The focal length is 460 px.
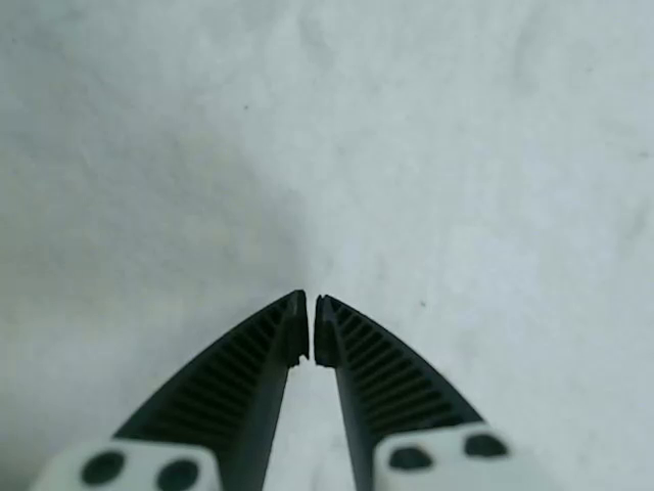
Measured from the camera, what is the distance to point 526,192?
13.4 cm

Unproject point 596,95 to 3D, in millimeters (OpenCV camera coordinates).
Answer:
(72, -42, 129)

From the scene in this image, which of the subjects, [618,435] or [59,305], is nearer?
[59,305]

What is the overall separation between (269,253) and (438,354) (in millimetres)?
61

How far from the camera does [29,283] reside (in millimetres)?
127

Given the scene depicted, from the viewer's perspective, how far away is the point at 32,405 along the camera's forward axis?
0.446 ft

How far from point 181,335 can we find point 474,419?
87 mm

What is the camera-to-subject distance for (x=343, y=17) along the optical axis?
0.12 m

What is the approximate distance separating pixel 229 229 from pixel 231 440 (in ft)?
0.20

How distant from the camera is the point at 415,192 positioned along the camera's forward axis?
131 millimetres

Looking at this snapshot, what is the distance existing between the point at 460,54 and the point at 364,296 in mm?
72

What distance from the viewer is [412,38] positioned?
0.398ft

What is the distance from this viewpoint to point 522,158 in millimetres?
131

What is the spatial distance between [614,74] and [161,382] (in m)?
0.16

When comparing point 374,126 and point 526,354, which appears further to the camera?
point 526,354

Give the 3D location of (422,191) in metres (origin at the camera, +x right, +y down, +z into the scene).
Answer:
(0.024, -0.015, 0.131)

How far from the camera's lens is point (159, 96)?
4.69 inches

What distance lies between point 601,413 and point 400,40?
136mm

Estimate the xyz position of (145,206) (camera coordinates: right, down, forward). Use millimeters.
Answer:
(-52, -11, 125)

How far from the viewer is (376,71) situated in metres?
0.12

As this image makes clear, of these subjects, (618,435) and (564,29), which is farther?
(618,435)
